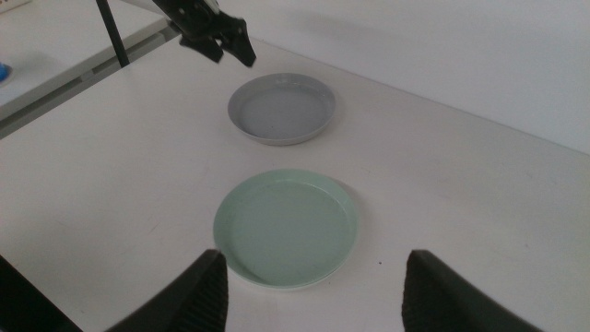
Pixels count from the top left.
the pale mint green bowl at <287, 226> est. width = 0.183 m
the grey bowl at <280, 109> to the pale mint green bowl at <287, 226> straight line = 0.252 m
deeper of the white ledge and the pale mint green bowl at <287, 226> = the white ledge
